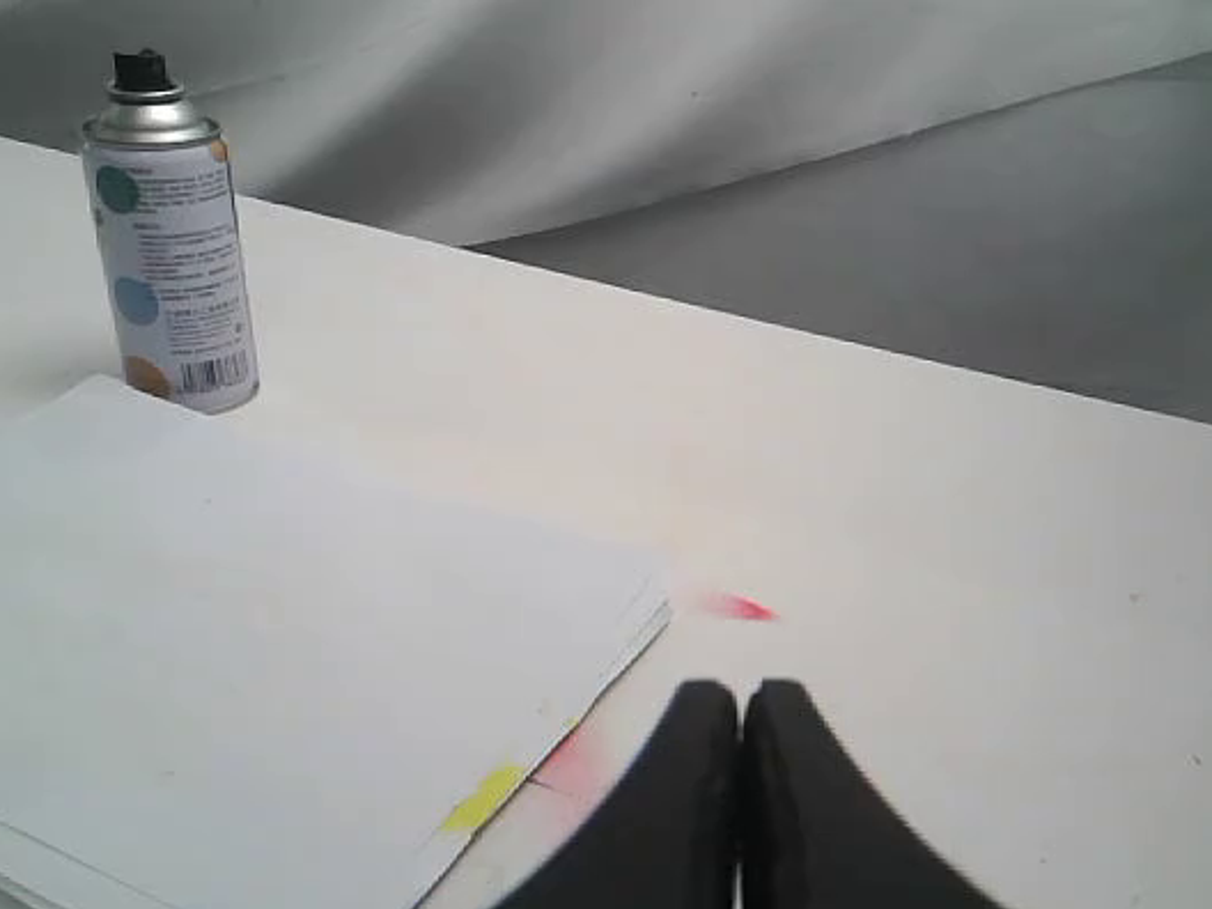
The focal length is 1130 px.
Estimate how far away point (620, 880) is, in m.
0.08
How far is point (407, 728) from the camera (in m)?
0.39
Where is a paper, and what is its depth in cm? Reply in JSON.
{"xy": [269, 692], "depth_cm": 39.9}
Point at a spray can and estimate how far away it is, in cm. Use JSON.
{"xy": [173, 239], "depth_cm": 55.5}
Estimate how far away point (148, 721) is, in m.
0.38
